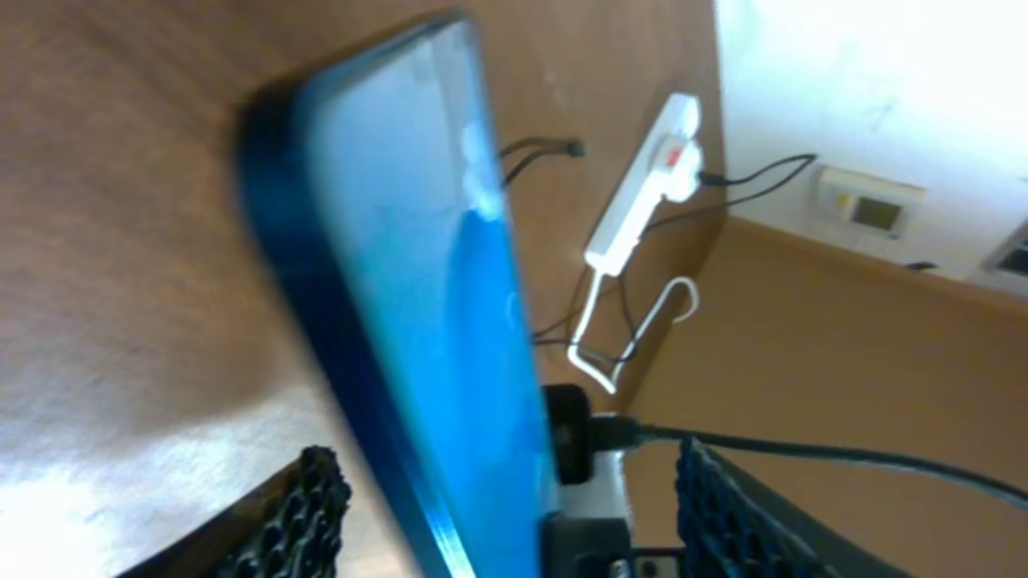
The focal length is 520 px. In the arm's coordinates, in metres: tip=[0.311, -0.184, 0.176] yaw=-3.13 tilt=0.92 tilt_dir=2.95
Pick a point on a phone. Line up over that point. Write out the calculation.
Phone: pixel (373, 185)
Going straight down, the gripper lands at: (107, 194)
Offset right in the picture ≈ -0.015 m (measured in the arm's xy plane; from this camera angle, the point appears right of the landing spot)
Offset up in the picture ≈ 0.060 m
Picture right, in the arm's axes = (cos(yaw), sin(yaw)) = (cos(-3.13), sin(-3.13)) = (-1.000, -0.012)
Picture up, in the arm's axes = (-sin(yaw), cos(yaw)) = (0.012, -1.000)
Move = offset right · picture right + offset up · picture up = -0.015 · (-1.000, -0.012) + 0.060 · (0.012, -1.000) = (0.016, -0.060) m
Goal = tip + move = (0.311, -0.184) + (0.016, -0.060) = (0.327, -0.244) m
Length of the move = √(0.016² + (-0.060)²) = 0.062 m
Lined up to begin with (within 0.02 m)? 0.062 ≥ 0.02, so no
